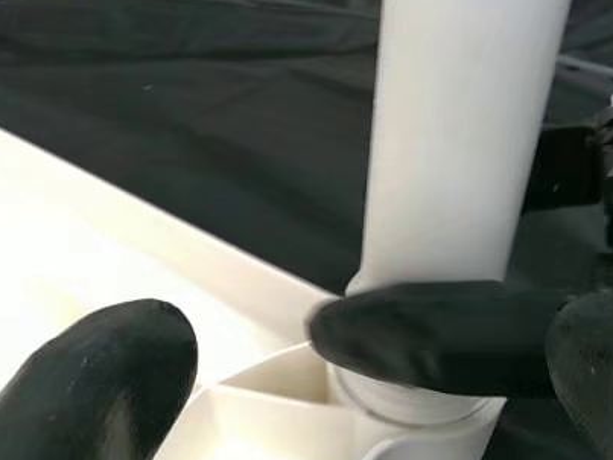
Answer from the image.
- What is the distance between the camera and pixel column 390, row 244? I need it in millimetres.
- 151 millimetres.
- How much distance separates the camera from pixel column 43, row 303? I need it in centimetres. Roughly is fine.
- 23 centimetres.
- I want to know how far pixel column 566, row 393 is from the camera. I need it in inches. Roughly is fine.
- 4 inches.
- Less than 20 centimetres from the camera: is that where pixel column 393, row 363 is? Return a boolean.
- True
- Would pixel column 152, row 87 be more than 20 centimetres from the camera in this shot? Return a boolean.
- True
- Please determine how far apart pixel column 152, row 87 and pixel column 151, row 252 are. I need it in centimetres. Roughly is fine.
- 19 centimetres.
